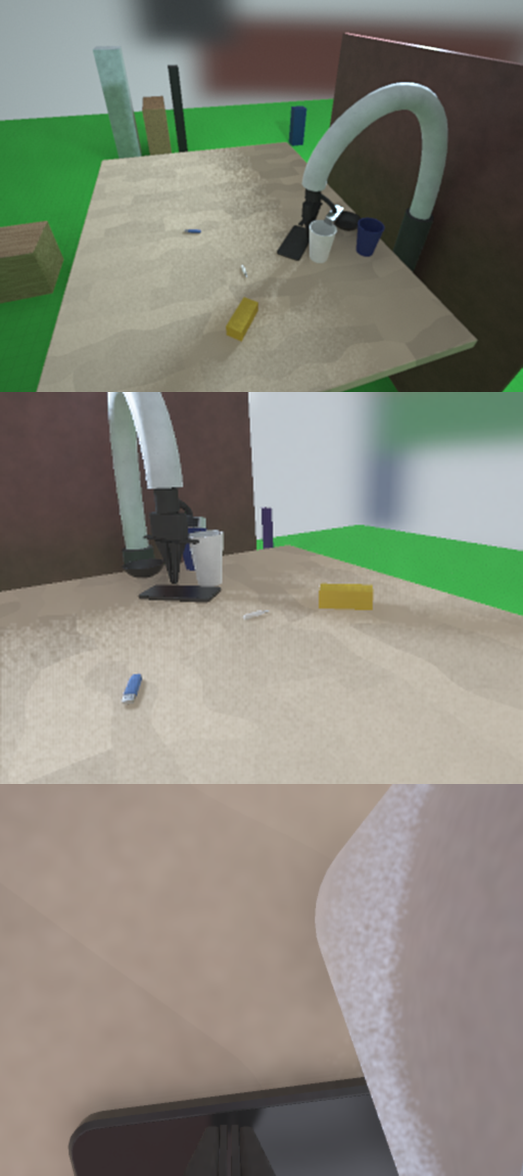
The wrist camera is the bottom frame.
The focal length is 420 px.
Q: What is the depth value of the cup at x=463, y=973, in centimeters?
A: 1.4 cm
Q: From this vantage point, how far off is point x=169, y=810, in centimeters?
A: 10.8 cm
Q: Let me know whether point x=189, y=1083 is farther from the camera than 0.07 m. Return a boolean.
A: true
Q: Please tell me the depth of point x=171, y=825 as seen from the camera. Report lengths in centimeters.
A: 10.8 cm
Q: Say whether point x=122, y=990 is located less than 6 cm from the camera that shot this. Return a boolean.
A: false
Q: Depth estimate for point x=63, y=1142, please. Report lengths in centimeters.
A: 12.6 cm
